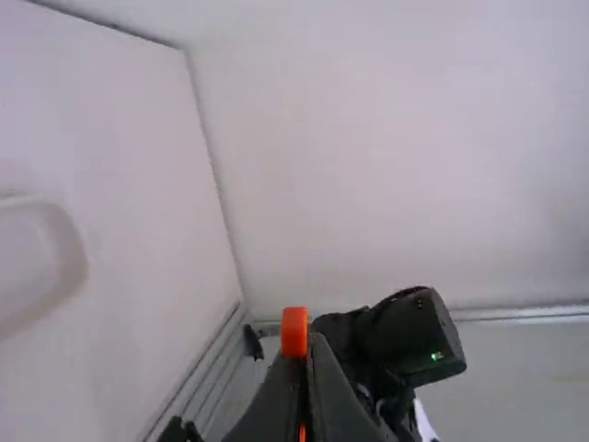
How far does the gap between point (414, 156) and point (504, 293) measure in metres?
0.429

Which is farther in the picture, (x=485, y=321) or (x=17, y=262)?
(x=485, y=321)

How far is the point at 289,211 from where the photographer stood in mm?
978

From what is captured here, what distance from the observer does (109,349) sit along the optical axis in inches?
21.80

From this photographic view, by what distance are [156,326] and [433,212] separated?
683mm

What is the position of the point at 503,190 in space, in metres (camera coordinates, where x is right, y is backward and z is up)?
(0.482, -0.854, 0.082)

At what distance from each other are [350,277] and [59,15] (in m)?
0.824

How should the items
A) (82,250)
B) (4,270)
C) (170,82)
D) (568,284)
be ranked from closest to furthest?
(4,270), (82,250), (170,82), (568,284)

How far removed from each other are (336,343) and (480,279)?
770 millimetres

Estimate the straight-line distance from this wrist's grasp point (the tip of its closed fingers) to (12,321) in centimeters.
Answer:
47.5

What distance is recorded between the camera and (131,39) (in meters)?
0.701

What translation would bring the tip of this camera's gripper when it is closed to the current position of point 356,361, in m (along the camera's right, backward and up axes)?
(0.042, -0.189, -0.074)

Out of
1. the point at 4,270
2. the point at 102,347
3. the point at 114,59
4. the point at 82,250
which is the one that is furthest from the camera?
the point at 114,59

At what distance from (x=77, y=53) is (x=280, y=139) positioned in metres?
0.474

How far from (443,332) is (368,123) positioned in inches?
27.68

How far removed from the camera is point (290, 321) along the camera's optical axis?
0.078 m

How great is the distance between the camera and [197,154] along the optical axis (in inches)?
35.78

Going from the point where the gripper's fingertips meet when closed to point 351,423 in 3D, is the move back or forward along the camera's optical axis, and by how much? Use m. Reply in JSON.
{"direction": "back", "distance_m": 0.039}

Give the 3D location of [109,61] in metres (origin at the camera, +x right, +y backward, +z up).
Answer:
(-0.343, -0.632, 0.290)

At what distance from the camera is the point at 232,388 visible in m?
0.860

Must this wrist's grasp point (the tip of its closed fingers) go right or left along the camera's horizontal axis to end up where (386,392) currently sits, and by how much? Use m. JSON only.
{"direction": "right", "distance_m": 0.071}

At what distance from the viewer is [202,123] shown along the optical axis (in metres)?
0.954

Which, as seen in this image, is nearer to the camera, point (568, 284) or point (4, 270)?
point (4, 270)

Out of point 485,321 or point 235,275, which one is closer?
point 485,321

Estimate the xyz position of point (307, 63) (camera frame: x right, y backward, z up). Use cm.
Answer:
(1.3, -86.0, 38.8)

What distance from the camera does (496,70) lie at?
0.788 meters

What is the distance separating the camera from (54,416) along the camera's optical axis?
0.457 meters
